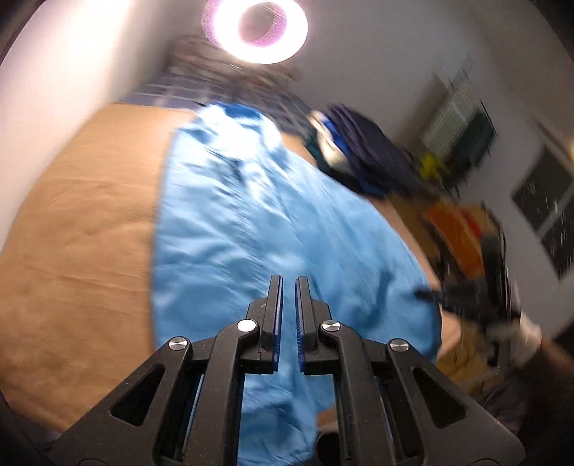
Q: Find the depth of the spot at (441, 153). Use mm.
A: About 1922 millimetres
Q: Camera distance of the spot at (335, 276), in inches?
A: About 13.5 inches
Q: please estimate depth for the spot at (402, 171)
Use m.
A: About 0.543 metres
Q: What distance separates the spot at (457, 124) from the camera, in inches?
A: About 63.9 inches
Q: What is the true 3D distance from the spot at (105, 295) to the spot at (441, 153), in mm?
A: About 2759 millimetres
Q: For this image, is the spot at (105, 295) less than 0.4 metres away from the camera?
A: Yes
